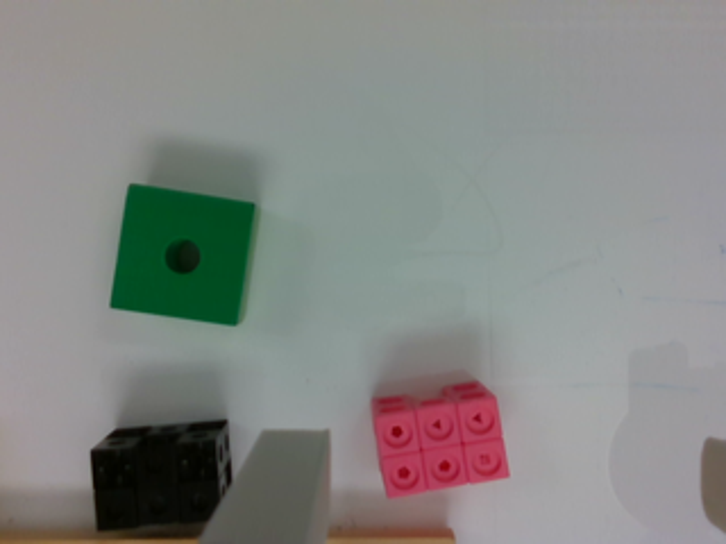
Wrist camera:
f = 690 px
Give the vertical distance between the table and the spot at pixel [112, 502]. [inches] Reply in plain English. The spot at pixel [112, 502] is 1.4 inches above the table.
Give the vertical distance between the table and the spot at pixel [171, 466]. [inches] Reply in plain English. The spot at pixel [171, 466] is 1.3 inches above the table.
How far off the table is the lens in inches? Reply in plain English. The lens's height over the table is 14.0 inches.
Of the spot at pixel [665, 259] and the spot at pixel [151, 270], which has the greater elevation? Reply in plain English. The one that's higher is the spot at pixel [151, 270].
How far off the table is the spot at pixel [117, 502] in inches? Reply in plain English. Measured up from the table, the spot at pixel [117, 502] is at 1.4 inches.
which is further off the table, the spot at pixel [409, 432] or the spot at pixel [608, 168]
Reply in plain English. Of the spot at pixel [409, 432] and the spot at pixel [608, 168], the spot at pixel [409, 432] is higher.
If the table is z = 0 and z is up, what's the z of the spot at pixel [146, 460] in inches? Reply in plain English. The spot at pixel [146, 460] is 1.3 inches above the table.
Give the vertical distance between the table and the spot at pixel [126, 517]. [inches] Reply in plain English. Relative to the table, the height of the spot at pixel [126, 517] is 1.4 inches.
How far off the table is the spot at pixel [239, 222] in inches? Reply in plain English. The spot at pixel [239, 222] is 1.1 inches above the table.
